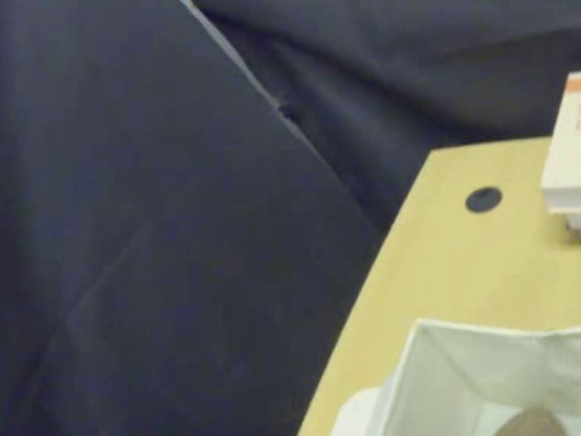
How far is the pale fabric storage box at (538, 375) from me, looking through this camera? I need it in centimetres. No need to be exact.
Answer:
29 centimetres
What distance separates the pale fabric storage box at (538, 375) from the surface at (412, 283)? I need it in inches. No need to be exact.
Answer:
12 inches
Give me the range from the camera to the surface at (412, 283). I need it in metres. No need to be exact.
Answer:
0.60 metres
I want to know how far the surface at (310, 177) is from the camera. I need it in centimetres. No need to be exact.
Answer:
113 centimetres
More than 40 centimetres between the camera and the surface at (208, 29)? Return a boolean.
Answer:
true
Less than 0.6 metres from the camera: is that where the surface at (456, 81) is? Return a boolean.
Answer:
false
